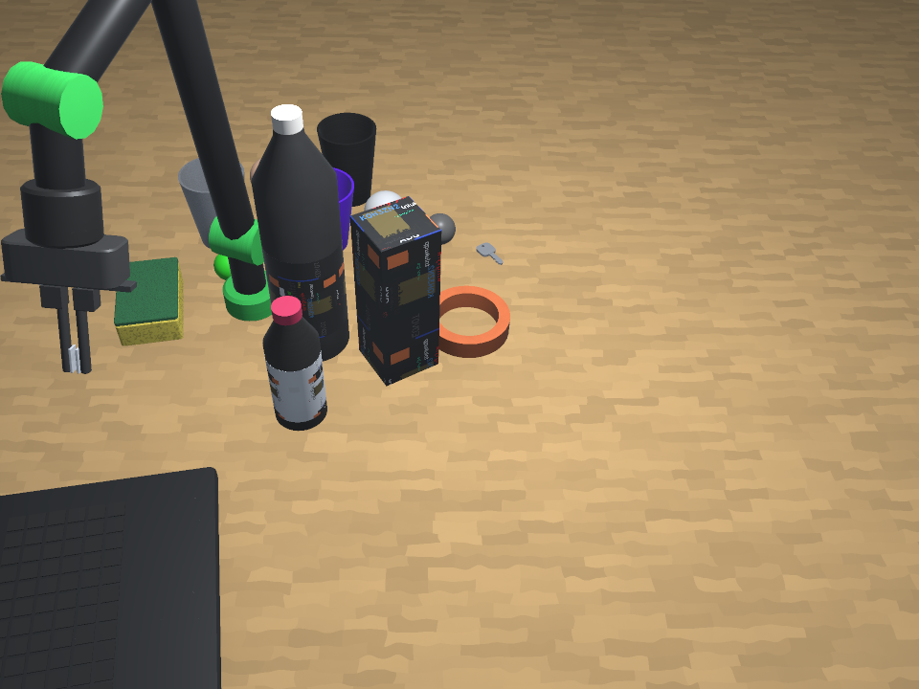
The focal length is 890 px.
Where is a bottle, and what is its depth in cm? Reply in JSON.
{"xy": [294, 366], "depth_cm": 91.0}
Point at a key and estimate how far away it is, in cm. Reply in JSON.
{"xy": [488, 252], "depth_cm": 120.6}
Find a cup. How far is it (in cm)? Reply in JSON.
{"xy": [350, 154], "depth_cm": 119.8}
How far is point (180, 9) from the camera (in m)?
0.794
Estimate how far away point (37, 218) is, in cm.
73.6
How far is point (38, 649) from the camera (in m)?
0.785
